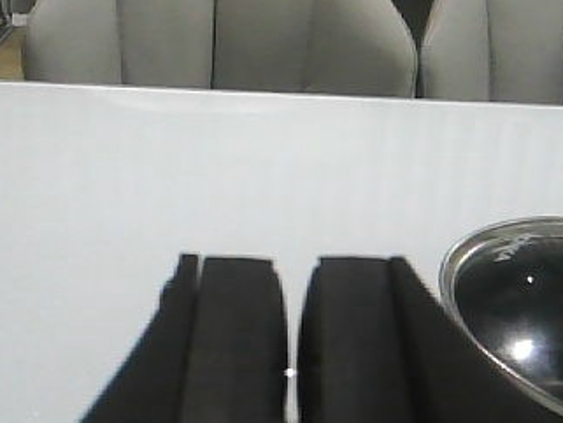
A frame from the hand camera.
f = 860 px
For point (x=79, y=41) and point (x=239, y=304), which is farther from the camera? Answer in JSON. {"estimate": "point (x=79, y=41)"}
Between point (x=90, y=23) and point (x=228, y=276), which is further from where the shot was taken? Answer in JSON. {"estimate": "point (x=90, y=23)"}
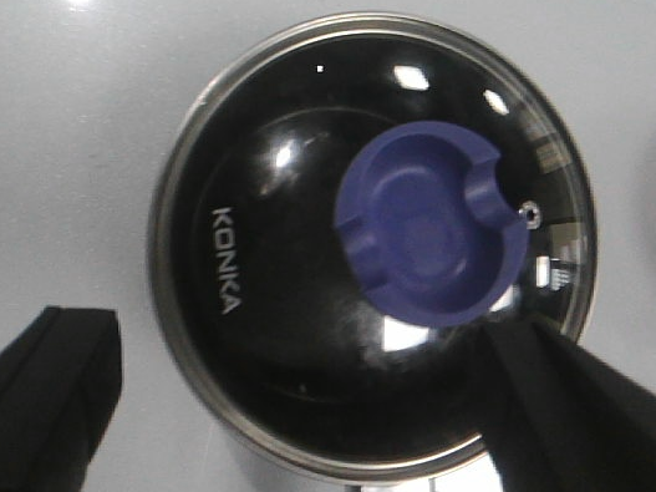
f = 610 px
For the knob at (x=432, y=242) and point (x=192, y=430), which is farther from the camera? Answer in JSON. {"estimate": "point (x=192, y=430)"}
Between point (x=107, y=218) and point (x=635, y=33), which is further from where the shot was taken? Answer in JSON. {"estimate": "point (x=635, y=33)"}
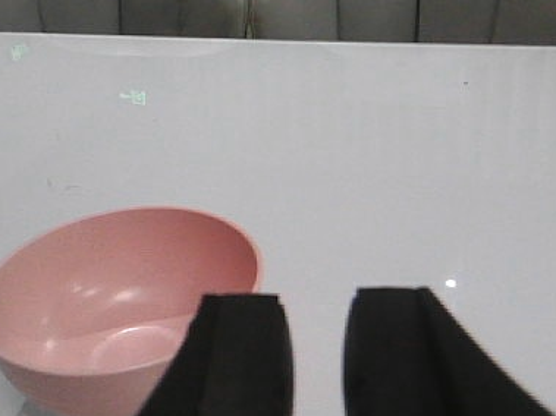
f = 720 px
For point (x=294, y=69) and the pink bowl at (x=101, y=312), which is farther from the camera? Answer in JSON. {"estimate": "point (x=294, y=69)"}
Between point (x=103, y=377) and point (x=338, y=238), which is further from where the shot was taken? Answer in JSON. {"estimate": "point (x=338, y=238)"}
